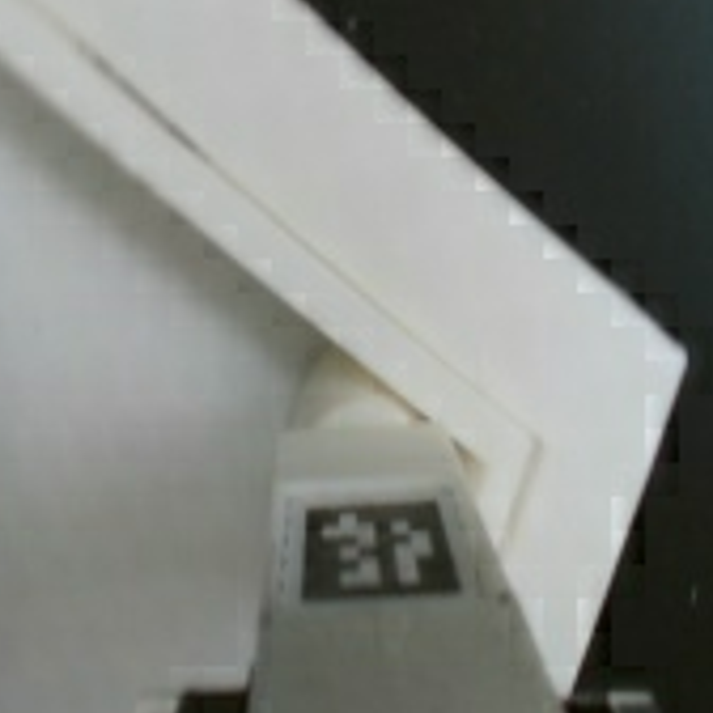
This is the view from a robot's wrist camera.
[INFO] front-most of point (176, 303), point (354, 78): point (354, 78)
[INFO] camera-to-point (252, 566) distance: 15.9 centimeters
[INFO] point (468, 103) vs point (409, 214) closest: point (409, 214)
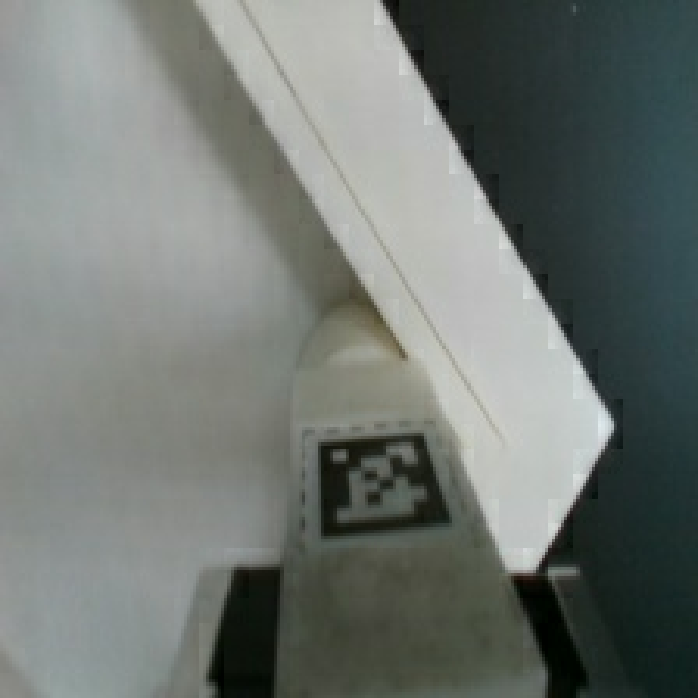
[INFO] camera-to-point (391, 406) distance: 9.4 centimeters
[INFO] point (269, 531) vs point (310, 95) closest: point (310, 95)
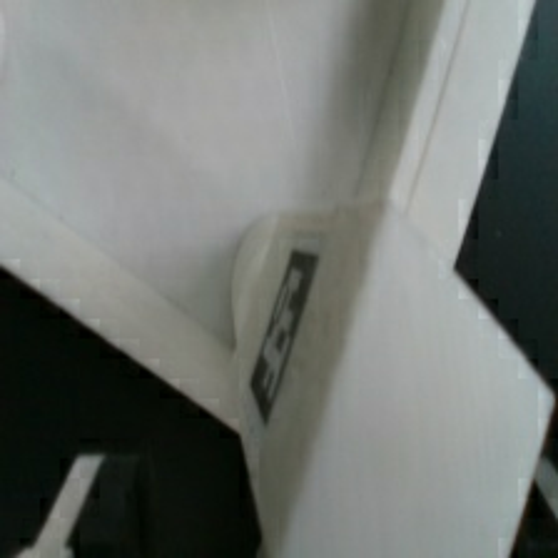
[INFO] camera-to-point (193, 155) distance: 14.3 centimeters
